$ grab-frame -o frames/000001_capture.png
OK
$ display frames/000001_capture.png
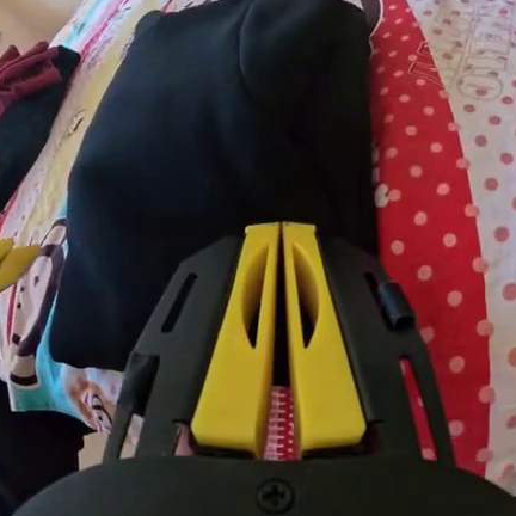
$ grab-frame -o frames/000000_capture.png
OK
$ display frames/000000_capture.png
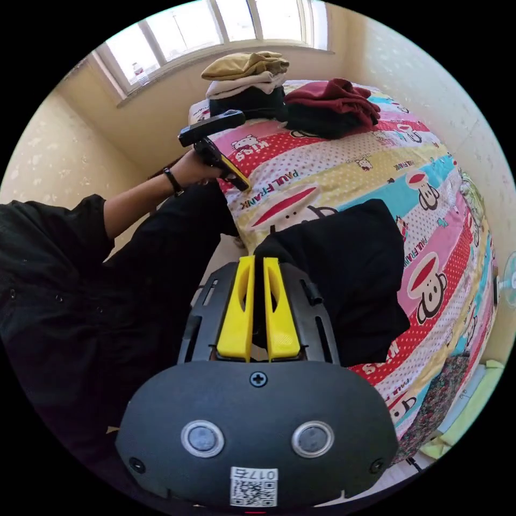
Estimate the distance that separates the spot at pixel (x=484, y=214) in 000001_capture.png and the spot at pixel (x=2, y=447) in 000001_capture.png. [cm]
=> 55.3
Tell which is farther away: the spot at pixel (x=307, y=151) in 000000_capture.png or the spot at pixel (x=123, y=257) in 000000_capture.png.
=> spot at pixel (x=307, y=151) in 000000_capture.png
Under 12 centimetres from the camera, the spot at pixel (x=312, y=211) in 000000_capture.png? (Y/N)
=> N.
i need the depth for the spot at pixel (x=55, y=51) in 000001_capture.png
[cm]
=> 54.0
